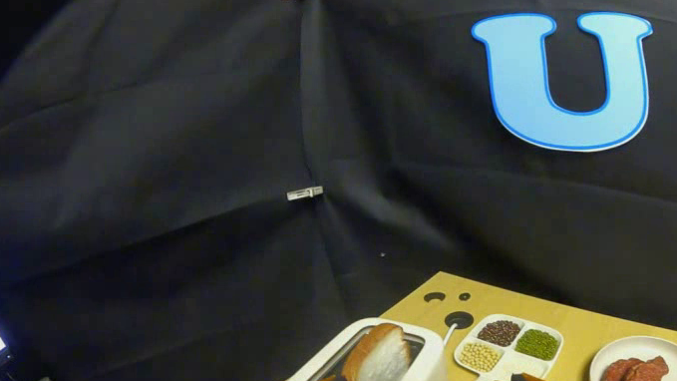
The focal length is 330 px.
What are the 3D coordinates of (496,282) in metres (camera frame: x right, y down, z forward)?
(0.349, 0.232, 0.640)

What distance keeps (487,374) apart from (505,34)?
67.0 cm

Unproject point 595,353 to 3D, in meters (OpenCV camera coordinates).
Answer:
(0.389, 0.280, 0.326)

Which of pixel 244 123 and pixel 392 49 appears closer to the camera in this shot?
pixel 392 49

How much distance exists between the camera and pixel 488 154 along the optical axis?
1.938ft

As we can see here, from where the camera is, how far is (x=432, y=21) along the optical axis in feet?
1.967

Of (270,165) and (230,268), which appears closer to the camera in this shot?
(230,268)

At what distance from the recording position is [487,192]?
0.611 m

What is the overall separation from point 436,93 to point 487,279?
49.3 centimetres

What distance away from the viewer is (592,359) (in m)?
0.317

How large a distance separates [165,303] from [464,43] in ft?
2.945

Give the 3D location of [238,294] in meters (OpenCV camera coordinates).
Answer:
(-0.267, 0.281, 0.770)

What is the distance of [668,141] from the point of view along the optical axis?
0.315 m

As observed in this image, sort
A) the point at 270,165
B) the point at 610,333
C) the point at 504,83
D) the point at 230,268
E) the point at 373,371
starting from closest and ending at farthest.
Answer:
the point at 373,371, the point at 610,333, the point at 504,83, the point at 230,268, the point at 270,165

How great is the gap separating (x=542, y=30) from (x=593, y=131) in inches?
9.19

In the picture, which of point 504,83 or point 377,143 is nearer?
point 504,83

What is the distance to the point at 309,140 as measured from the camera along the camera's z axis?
880 millimetres

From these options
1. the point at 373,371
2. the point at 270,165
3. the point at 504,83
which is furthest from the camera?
the point at 270,165

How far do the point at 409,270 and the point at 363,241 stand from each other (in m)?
0.161

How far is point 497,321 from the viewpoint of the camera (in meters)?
0.470

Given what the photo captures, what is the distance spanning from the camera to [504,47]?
50.4 centimetres

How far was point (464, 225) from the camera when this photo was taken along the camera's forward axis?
67.7cm

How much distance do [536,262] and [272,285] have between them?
2.143 ft
